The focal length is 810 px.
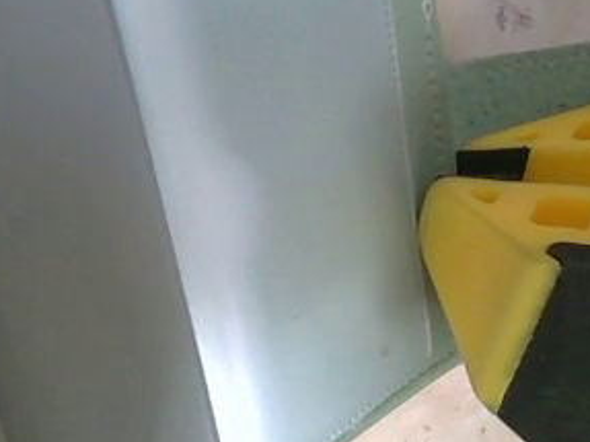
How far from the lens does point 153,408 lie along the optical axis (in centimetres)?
10.7

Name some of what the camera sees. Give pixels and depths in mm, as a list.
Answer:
- grey card [56,311]: 87 mm

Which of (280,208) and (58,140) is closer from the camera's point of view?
(58,140)

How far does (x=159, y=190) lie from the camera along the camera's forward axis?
0.118 metres

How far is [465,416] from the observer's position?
196 millimetres

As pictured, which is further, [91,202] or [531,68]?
[531,68]

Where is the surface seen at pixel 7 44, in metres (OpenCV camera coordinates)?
(-0.031, -0.019, 0.084)

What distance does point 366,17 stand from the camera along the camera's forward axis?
0.147 meters

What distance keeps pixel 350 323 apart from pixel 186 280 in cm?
3.9

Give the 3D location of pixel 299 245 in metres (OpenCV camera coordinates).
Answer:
(0.000, 0.004, 0.141)

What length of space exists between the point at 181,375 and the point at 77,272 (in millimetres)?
31

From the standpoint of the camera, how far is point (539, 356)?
135 mm

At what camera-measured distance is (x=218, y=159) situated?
129 mm

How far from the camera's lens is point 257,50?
13.1 cm

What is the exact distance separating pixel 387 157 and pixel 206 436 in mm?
63

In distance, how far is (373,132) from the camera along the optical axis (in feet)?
0.495

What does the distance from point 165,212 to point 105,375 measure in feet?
0.095

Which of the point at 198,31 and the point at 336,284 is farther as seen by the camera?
the point at 336,284
